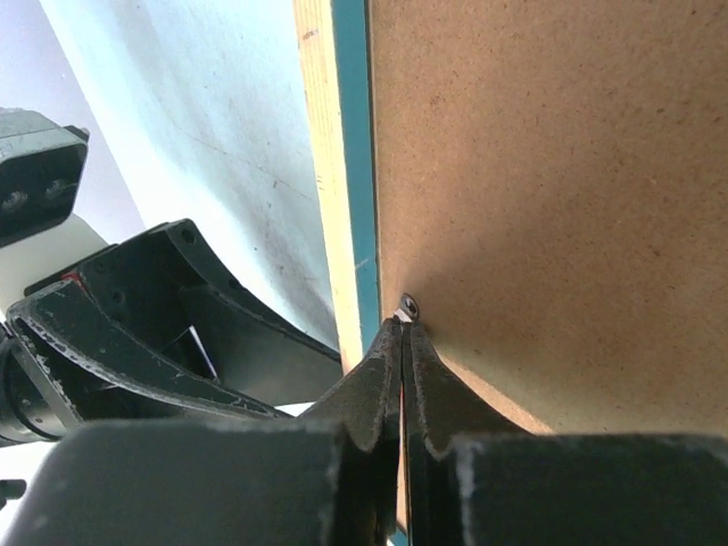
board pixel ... (627, 193)
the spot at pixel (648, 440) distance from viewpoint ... 3.1 centimetres.
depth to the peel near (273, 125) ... Not visible.
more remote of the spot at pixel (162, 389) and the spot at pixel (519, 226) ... The spot at pixel (162, 389).
